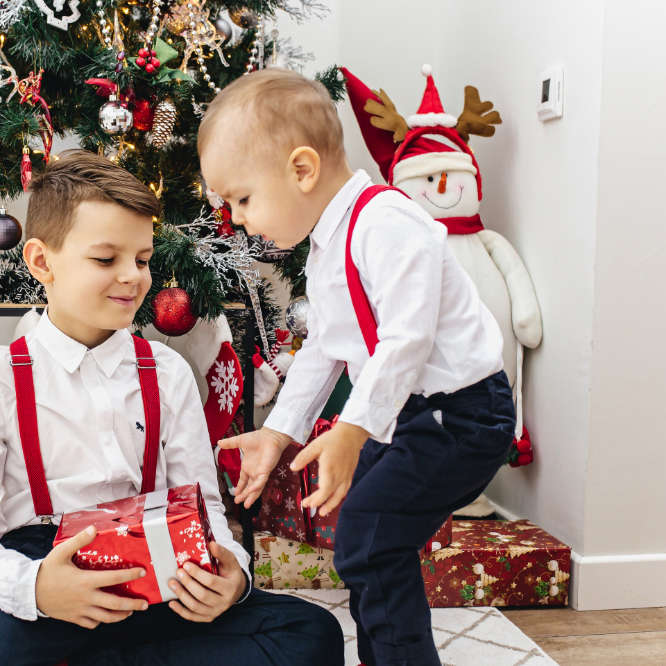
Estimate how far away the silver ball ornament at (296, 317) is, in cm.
149.4
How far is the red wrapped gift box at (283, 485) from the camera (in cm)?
139.0
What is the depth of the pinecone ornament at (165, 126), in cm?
136.4
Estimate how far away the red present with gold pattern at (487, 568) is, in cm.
132.1
